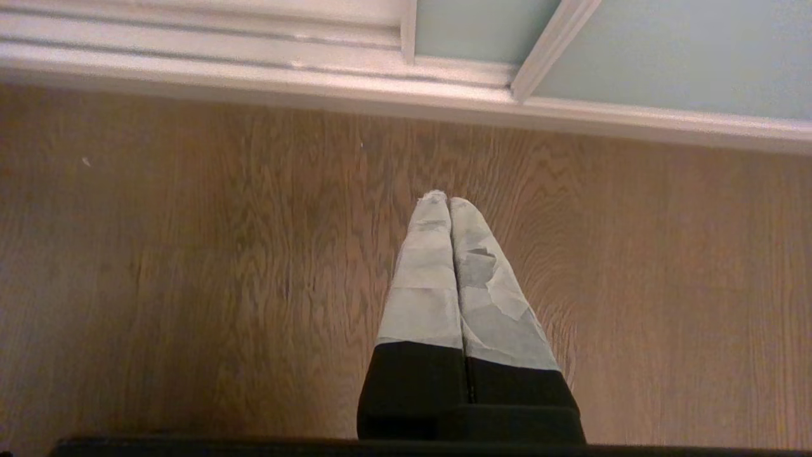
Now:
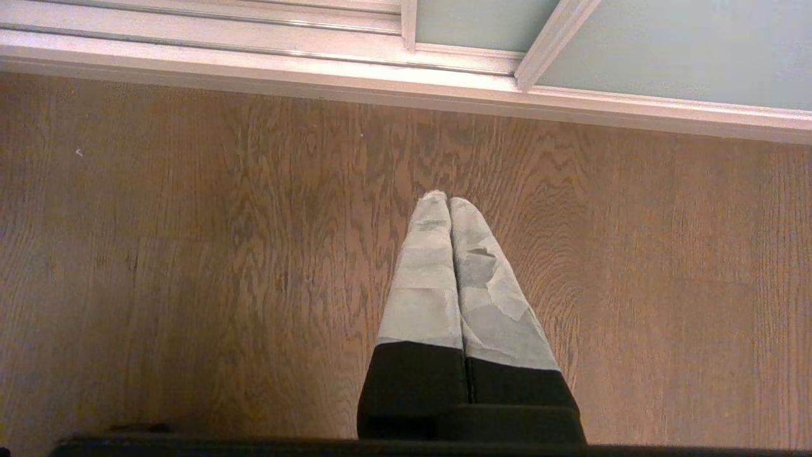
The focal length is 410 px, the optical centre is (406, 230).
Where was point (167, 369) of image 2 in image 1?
[169, 375]
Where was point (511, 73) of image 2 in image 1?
[507, 85]
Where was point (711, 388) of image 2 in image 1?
[708, 393]
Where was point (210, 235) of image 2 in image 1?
[213, 242]
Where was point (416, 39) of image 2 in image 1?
[415, 52]
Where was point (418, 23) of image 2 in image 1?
[417, 36]
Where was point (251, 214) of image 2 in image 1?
[253, 222]
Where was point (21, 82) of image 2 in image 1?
[31, 93]
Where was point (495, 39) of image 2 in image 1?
[491, 52]
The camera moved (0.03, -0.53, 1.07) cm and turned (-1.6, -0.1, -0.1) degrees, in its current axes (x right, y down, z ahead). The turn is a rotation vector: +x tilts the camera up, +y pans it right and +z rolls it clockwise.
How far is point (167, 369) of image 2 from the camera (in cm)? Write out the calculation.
Same point in image 1: (169, 375)
Lens distortion: small
Corrected for the turn = (169, 375) rotated by (1.6, 0.1, 0.1) degrees = (172, 362)
Disparity in y = 362 - 369 = -7 px, too small to triangulate
Depth ≈ 55.5 cm
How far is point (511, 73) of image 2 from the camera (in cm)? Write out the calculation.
Same point in image 1: (507, 85)
Lens distortion: small
Corrected for the turn = (507, 85) rotated by (1.6, 0.1, 0.1) degrees = (509, 72)
Disparity in x = 509 - 511 = -2 px, too small to triangulate
Depth ≈ 53.1 cm
